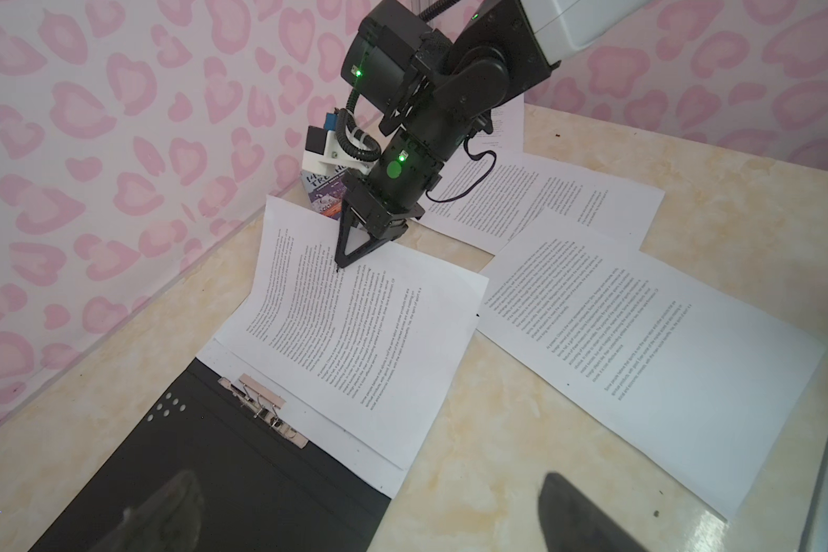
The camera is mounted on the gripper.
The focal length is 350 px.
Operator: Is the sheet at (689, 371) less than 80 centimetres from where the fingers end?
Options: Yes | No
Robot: Yes
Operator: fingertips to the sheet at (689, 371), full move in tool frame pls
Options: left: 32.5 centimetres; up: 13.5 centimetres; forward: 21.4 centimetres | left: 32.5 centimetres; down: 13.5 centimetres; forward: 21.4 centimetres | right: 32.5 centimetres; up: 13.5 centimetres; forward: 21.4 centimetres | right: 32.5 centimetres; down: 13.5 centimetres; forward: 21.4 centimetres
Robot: right: 32.5 centimetres; down: 13.5 centimetres; forward: 21.4 centimetres
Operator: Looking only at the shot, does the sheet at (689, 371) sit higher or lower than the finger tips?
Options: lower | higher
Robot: higher
